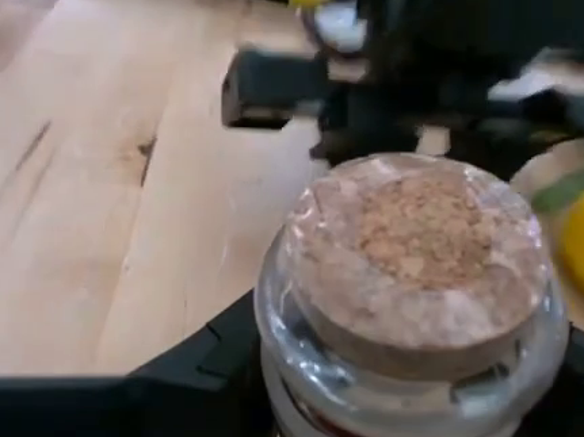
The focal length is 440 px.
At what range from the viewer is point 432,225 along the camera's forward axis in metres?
0.06

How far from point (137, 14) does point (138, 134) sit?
0.427 feet

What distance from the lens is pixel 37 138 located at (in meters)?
0.22

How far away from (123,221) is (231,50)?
163mm

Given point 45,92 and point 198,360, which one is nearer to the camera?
point 198,360

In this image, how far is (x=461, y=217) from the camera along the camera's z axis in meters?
0.06

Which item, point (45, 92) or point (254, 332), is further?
point (45, 92)

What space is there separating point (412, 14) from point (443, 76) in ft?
0.11

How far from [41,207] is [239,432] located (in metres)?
0.17

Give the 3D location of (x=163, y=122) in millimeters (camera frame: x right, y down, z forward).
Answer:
(-70, -53, 247)

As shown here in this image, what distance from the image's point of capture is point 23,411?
0.04 meters

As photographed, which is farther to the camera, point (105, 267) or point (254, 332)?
point (105, 267)

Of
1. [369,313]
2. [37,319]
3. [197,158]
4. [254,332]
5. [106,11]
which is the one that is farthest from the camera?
[106,11]

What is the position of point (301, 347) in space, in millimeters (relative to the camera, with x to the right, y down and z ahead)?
(1, 18, 60)

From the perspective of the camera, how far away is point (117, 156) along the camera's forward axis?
0.23m

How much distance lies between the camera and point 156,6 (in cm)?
32.8

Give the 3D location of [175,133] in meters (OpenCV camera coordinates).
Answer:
(-0.062, -0.046, 0.243)

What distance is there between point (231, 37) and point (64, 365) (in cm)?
24.6

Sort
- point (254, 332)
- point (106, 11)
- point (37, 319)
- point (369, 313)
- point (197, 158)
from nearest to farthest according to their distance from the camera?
1. point (369, 313)
2. point (254, 332)
3. point (37, 319)
4. point (197, 158)
5. point (106, 11)

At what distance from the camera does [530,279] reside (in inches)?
2.06

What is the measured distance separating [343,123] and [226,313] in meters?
0.11

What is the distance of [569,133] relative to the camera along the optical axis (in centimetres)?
19.1

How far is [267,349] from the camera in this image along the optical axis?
70 millimetres
